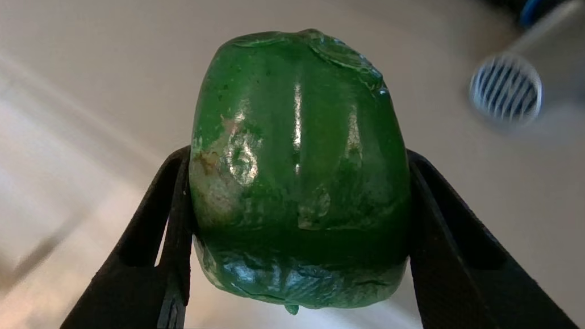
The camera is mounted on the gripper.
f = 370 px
Question: Range to the grey hair dryer seen at x=507, y=85?
Answer: Around 0.278 m

Question: dist the spot at x=201, y=55 to the grey hair dryer seen at x=507, y=85?
Answer: Around 0.226 m

Question: Checking: how far is the spot at x=487, y=87 from my camera right now?
Answer: Around 0.286 m

